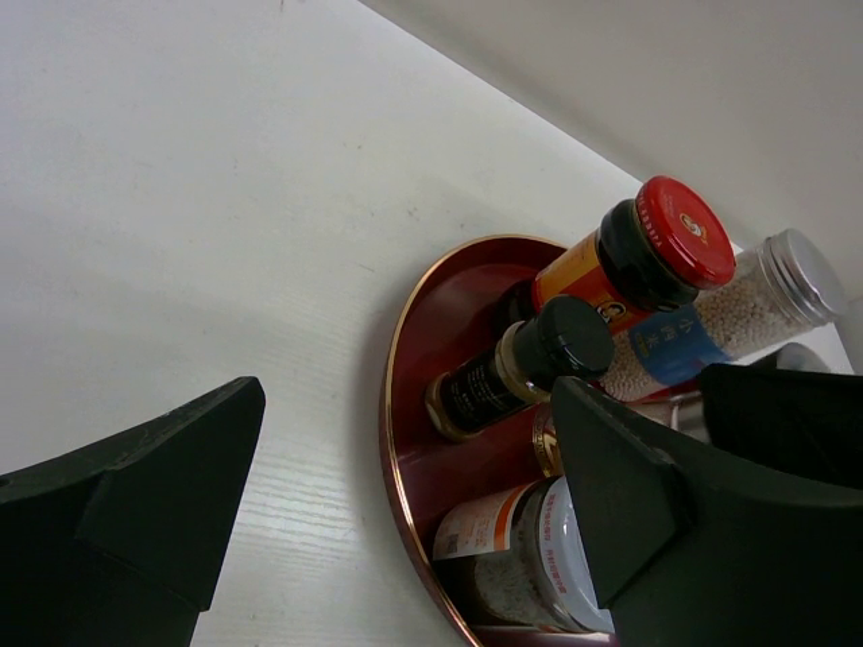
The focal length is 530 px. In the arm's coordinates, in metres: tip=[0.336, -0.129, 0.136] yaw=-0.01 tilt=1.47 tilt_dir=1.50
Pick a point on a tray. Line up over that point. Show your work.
Tray: pixel (433, 472)
Where the gripper would land: (266, 491)
Gap right in the picture ≈ 0.086 m
Gap up in the picture ≈ 0.023 m
Picture right, in the arm's axes = (cos(yaw), sin(yaw)) = (cos(-0.01), sin(-0.01)) = (1.000, -0.010)
Picture up, in the arm's axes = (-sin(yaw), cos(yaw)) = (0.010, 1.000)
Move = gap right × picture right + gap up × picture up = 0.086 × (1.000, -0.010) + 0.023 × (0.010, 1.000) = (0.086, 0.022) m
New position = tip + move = (0.336, -0.129) + (0.086, 0.022) = (0.422, -0.107) m
Length of the move = √(0.086² + 0.022²) = 0.089 m
Lined up before the move (within 0.02 m)? 0.089 ≥ 0.02, so no
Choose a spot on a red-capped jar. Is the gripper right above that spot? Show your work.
Red-capped jar: pixel (657, 250)
Where the gripper would land: (266, 491)
Gap right in the picture ≈ 0.130 m
Gap up in the picture ≈ 0.103 m
Picture right, in the arm's axes = (cos(yaw), sin(yaw)) = (cos(-0.01), sin(-0.01)) = (1.000, -0.010)
Picture up, in the arm's axes = (-sin(yaw), cos(yaw)) = (0.010, 1.000)
Move = gap right × picture right + gap up × picture up = 0.130 × (1.000, -0.010) + 0.103 × (0.010, 1.000) = (0.131, 0.102) m
New position = tip + move = (0.336, -0.129) + (0.131, 0.102) = (0.467, -0.027) m
Length of the move = √(0.131² + 0.102²) = 0.166 m
Lined up (within 0.02 m)? 0.166 ≥ 0.02, so no
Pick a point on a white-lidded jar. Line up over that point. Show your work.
White-lidded jar: pixel (784, 293)
Where the gripper would land: (266, 491)
Gap right in the picture ≈ 0.223 m
Gap up in the picture ≈ 0.106 m
Picture right, in the arm's axes = (cos(yaw), sin(yaw)) = (cos(-0.01), sin(-0.01)) = (1.000, -0.010)
Picture up, in the arm's axes = (-sin(yaw), cos(yaw)) = (0.010, 1.000)
Move = gap right × picture right + gap up × picture up = 0.223 × (1.000, -0.010) + 0.106 × (0.010, 1.000) = (0.224, 0.104) m
New position = tip + move = (0.336, -0.129) + (0.224, 0.104) = (0.560, -0.025) m
Length of the move = √(0.224² + 0.104²) = 0.247 m
Lined up before the move (within 0.02 m)? 0.247 ≥ 0.02, so no
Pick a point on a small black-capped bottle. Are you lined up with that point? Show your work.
Small black-capped bottle: pixel (564, 340)
Where the gripper would land: (266, 491)
Gap right in the picture ≈ 0.082 m
Gap up in the picture ≈ 0.050 m
Picture right, in the arm's axes = (cos(yaw), sin(yaw)) = (cos(-0.01), sin(-0.01)) = (1.000, -0.010)
Picture up, in the arm's axes = (-sin(yaw), cos(yaw)) = (0.010, 1.000)
Move = gap right × picture right + gap up × picture up = 0.082 × (1.000, -0.010) + 0.050 × (0.010, 1.000) = (0.083, 0.049) m
New position = tip + move = (0.336, -0.129) + (0.083, 0.049) = (0.419, -0.080) m
Length of the move = √(0.083² + 0.049²) = 0.096 m
Lined up (within 0.02 m)? 0.096 ≥ 0.02, so no
